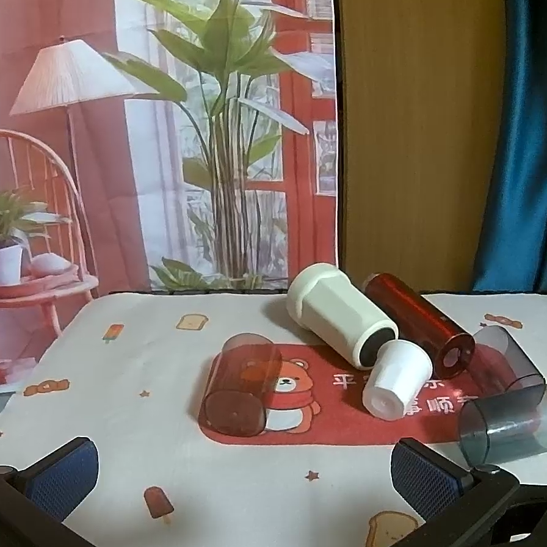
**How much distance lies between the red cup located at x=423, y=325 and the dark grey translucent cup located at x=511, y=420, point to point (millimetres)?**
184 mm.

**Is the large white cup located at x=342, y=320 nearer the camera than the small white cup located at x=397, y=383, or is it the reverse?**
The small white cup.

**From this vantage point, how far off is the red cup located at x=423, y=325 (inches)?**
20.4 in.

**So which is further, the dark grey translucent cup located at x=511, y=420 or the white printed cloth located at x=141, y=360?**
The white printed cloth.

